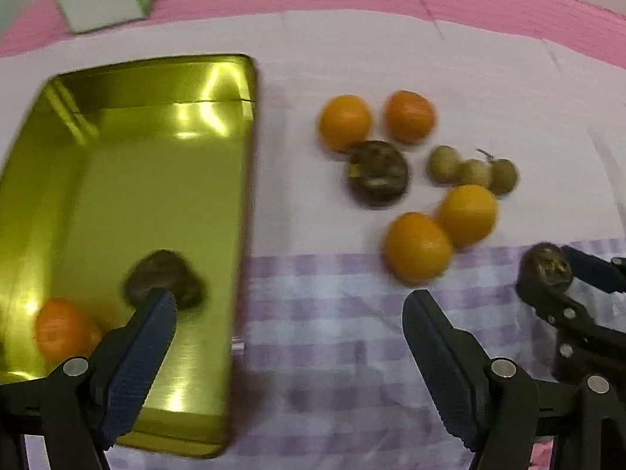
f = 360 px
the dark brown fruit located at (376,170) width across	3.9 centimetres
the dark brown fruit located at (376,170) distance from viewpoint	21.3 centimetres
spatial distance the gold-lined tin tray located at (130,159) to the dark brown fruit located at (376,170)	17.2 centimetres
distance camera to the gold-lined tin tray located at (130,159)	24.8 centimetres
